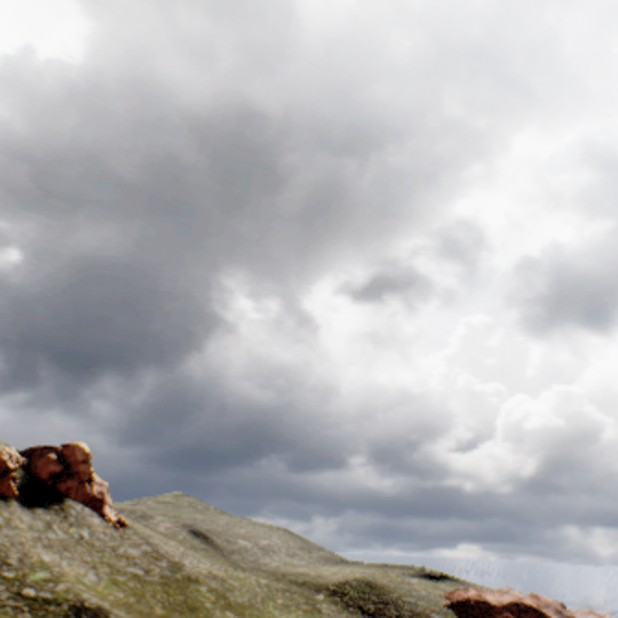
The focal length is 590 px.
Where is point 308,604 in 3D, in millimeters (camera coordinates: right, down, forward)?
(875, 34925, 72277)

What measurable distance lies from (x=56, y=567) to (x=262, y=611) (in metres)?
21.6

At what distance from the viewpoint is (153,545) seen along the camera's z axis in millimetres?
76024

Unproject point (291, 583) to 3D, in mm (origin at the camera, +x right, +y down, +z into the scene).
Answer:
(-1186, 35968, 80108)

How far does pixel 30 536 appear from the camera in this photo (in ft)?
220

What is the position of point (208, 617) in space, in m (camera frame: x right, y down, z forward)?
(-9.08, 30.74, 62.57)

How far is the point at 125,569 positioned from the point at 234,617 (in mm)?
12889

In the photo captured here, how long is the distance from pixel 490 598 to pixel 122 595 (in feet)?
152

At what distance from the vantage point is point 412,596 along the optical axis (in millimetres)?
78729

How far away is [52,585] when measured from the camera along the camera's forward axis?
5880 centimetres

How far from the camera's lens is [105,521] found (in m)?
76.7

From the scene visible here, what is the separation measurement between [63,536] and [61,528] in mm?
1138

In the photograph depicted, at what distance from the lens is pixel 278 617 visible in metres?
67.0

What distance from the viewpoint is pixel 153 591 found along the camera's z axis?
2547 inches

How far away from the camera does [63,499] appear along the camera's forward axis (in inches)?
2978

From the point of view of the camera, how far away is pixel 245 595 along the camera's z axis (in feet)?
233
